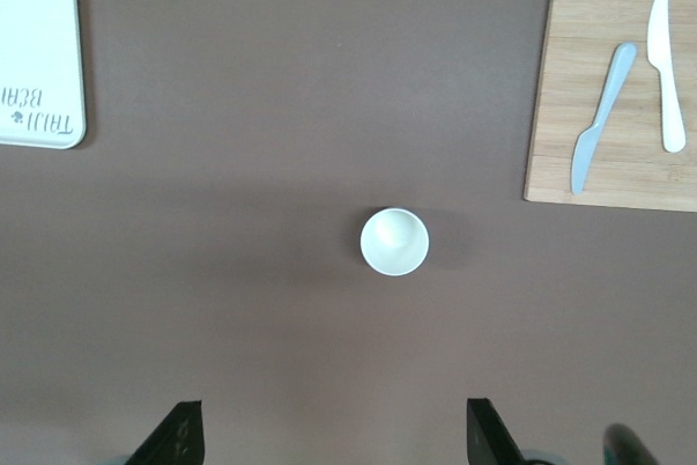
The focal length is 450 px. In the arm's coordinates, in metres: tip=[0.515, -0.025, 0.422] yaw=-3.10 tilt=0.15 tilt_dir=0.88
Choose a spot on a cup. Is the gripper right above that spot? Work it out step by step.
Cup: pixel (393, 242)
Going straight down, the gripper lands at: (384, 220)
Offset right in the picture ≈ 0.012 m
Offset up in the picture ≈ -0.025 m
Picture right, in the arm's axes = (cos(yaw), sin(yaw)) = (cos(-3.10), sin(-3.10)) = (-0.999, -0.042)
Picture up, in the arm's axes = (-sin(yaw), cos(yaw)) = (0.042, -0.999)
Move = offset right * picture right + offset up * picture up = 0.012 * (-0.999, -0.042) + (-0.025) * (0.042, -0.999) = (-0.013, 0.024) m
Goal = tip + move = (0.515, -0.025) + (-0.013, 0.024) = (0.502, -0.001) m
Length of the move = sqrt((-0.013)^2 + 0.024^2) = 0.027 m
Lined up (within 0.02 m)? 0.027 >= 0.02, so no
